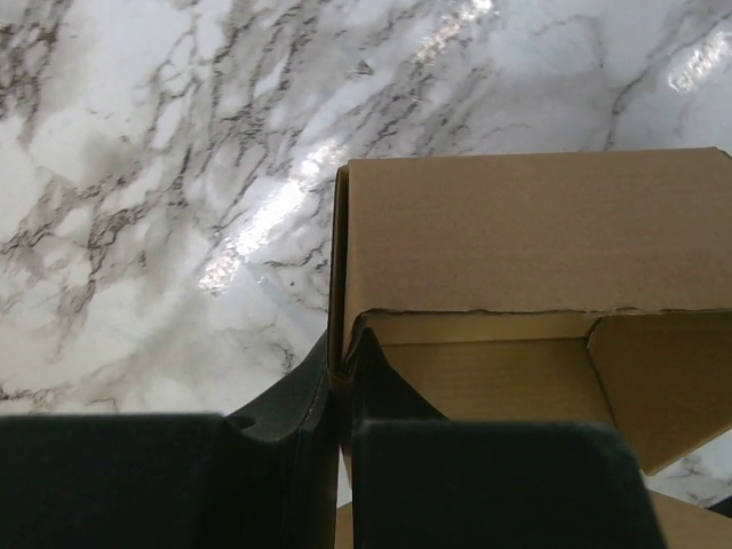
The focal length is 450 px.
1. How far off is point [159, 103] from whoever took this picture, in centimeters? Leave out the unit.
18.8
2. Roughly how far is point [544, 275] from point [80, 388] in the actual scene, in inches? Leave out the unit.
9.7
